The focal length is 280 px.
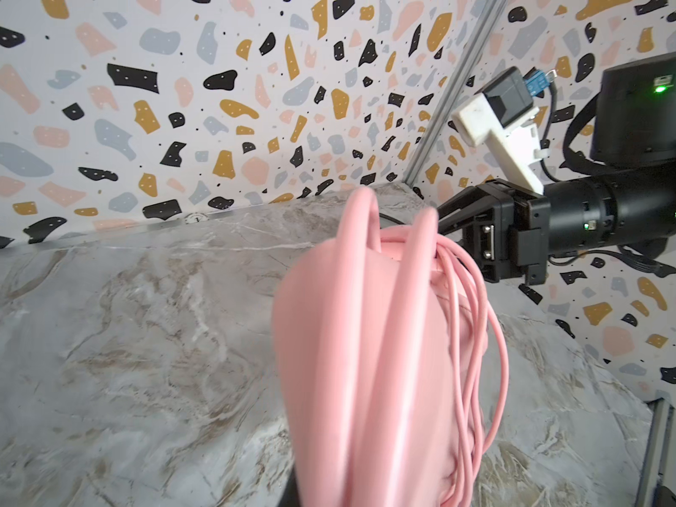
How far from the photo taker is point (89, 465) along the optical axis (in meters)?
0.259

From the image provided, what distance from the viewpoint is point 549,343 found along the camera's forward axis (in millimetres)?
571

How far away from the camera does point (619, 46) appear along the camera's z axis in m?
0.529

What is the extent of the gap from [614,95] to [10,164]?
1.969 feet

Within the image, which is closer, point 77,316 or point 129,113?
point 77,316

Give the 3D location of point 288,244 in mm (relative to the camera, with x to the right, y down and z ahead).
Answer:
(-93, -14, 531)

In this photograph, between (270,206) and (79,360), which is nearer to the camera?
(79,360)

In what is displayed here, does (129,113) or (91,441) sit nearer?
(91,441)

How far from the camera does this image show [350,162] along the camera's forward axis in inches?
27.64

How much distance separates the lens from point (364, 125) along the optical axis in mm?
653

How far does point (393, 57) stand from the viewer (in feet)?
1.904

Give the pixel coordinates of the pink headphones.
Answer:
[375,351]

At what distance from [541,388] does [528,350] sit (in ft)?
0.229

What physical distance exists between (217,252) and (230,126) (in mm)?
194

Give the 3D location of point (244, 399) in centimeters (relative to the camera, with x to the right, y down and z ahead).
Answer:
(-11.3, 16.6, 33.7)

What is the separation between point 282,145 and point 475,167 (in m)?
0.503

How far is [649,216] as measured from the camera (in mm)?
215

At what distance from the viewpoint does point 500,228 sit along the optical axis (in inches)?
8.89
